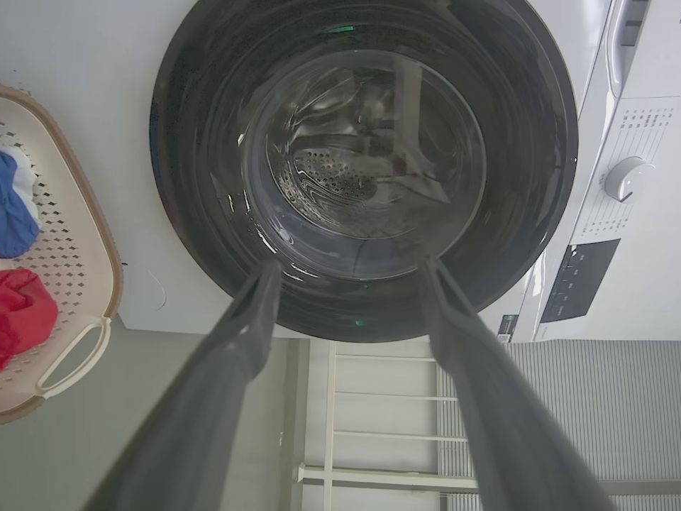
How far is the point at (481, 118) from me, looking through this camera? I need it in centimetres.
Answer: 38.0
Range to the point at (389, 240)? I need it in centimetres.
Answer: 51.5
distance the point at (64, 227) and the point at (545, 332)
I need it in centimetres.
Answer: 73.3
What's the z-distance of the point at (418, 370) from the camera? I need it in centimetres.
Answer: 200.7
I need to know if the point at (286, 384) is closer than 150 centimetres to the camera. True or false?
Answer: false
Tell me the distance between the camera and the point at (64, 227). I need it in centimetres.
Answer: 46.0
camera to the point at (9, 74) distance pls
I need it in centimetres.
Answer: 42.2
